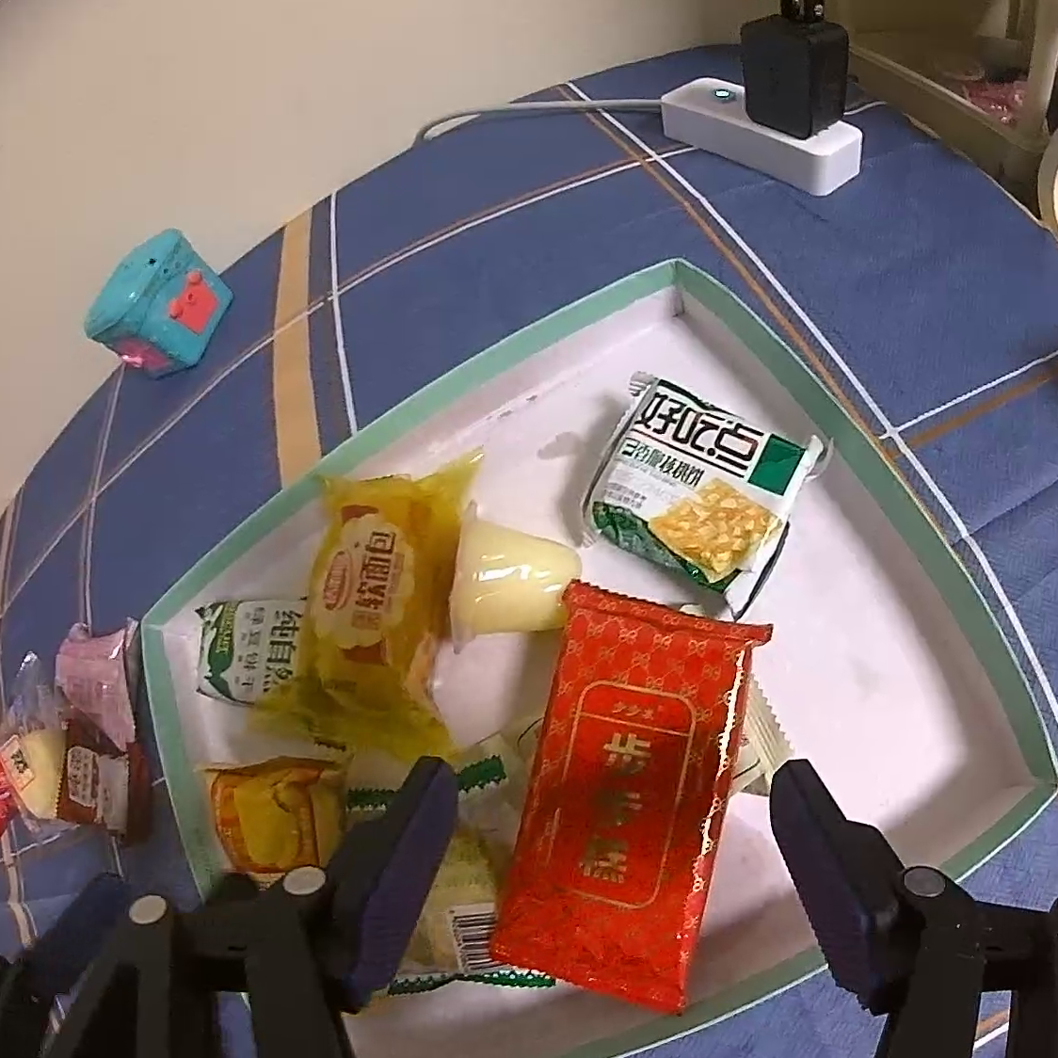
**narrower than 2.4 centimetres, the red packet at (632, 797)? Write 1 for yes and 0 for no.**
0

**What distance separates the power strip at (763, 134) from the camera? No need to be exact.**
Approximately 22 centimetres.

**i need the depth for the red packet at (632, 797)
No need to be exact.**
Approximately 15 centimetres.

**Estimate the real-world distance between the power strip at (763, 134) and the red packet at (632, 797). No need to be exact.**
Approximately 31 centimetres.

